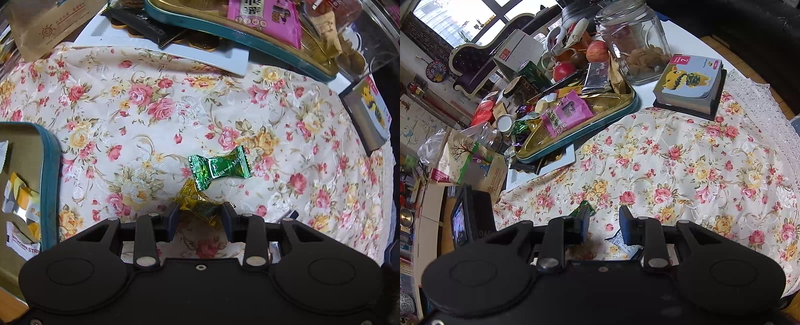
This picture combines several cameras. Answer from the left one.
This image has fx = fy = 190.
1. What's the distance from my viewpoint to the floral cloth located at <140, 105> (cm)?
Approx. 18.1 centimeters
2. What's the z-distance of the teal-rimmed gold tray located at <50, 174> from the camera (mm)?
Approx. 133 millimeters
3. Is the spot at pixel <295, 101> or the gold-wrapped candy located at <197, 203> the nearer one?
The gold-wrapped candy located at <197, 203>
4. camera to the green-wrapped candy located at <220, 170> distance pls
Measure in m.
Approx. 0.182 meters
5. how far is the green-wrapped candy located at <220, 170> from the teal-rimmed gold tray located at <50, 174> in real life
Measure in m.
Approx. 0.168 meters
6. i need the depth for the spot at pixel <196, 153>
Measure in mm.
Approx. 182 millimeters
